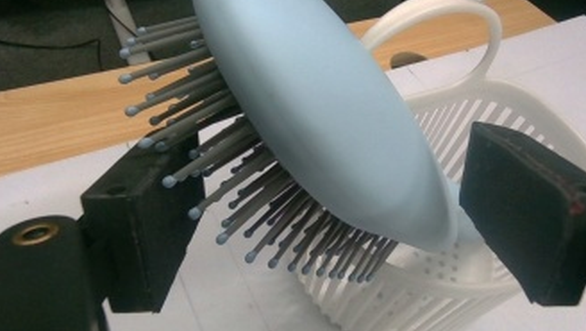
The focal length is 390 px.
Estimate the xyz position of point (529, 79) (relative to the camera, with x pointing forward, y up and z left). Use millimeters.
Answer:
(365, 84, -231)

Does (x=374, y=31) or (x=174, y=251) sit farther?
(x=374, y=31)

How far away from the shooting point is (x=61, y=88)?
1.020 ft

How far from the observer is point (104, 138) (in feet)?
0.936

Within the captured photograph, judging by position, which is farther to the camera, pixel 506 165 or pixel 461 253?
pixel 461 253

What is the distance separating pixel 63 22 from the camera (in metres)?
1.365

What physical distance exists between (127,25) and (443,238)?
57.00 inches

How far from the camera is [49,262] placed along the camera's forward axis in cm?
6.4

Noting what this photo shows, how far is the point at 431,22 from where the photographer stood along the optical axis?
429 mm

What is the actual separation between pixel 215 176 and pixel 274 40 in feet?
0.629

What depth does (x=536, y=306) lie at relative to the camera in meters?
0.223

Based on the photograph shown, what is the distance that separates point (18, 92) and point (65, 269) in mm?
302

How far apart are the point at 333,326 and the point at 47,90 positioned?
0.274 m

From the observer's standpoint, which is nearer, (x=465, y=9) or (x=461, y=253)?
(x=465, y=9)

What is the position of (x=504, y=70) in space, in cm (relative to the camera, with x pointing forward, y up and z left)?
(37.1, 9.3, -20.8)

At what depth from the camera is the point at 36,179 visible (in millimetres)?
238

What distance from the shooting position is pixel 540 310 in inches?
8.75

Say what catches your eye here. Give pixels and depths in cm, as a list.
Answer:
- basket (435,308): 14.5 cm
